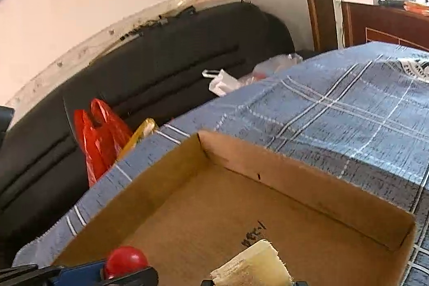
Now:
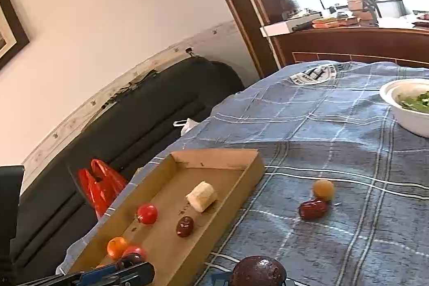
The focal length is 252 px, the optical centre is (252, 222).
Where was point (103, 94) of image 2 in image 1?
[125, 24]
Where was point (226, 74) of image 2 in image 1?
[278, 30]
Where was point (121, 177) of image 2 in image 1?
[125, 126]
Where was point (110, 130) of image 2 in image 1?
[123, 67]
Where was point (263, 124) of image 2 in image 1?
[369, 123]
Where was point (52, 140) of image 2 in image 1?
[55, 69]
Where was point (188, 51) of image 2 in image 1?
out of view
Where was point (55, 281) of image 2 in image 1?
moved
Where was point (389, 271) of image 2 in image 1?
out of view
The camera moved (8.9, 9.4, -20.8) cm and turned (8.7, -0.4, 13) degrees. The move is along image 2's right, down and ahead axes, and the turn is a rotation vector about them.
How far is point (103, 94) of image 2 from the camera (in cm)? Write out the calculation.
Match in image 1: (125, 24)
Lens distortion: too large to triangulate
Depth ~ 113.1 cm
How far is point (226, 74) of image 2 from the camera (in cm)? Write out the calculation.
Match in image 1: (278, 30)
Lens distortion: too large to triangulate
Depth ~ 126.0 cm
